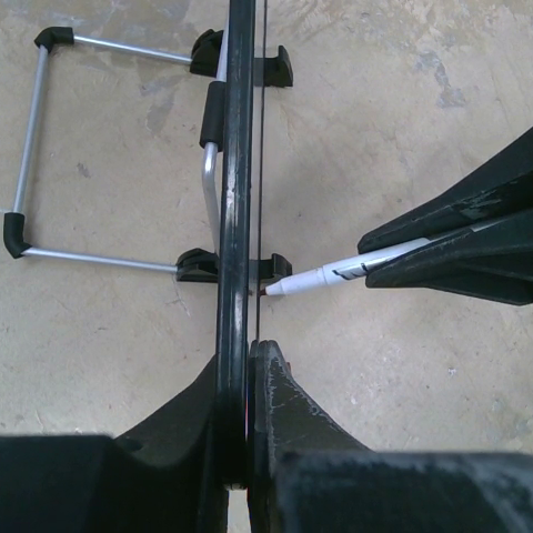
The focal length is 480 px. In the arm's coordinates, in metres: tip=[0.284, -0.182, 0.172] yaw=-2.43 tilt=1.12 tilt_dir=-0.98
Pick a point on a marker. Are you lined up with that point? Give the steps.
Marker: pixel (350, 269)
Spot straight below the gripper: (200, 374)
Gap right in the picture ~ 0.053 m
Gap up in the picture ~ 0.041 m
Picture right, in the arm's axes = (cos(yaw), sin(yaw)) = (cos(-2.43), sin(-2.43)) = (-0.757, -0.653)
Picture up, in the arm's axes = (-sin(yaw), cos(yaw)) = (0.653, -0.757)
Move = gap right * picture right + gap up * picture up = 0.053 * (-0.757, -0.653) + 0.041 * (0.653, -0.757) = (-0.013, -0.066) m
Goal = tip + move = (0.284, -0.182) + (-0.013, -0.066) = (0.271, -0.248) m
Distance to move = sqrt((-0.013)**2 + (-0.066)**2) = 0.067 m
Lined up (within 0.02 m)? 0.067 >= 0.02, so no
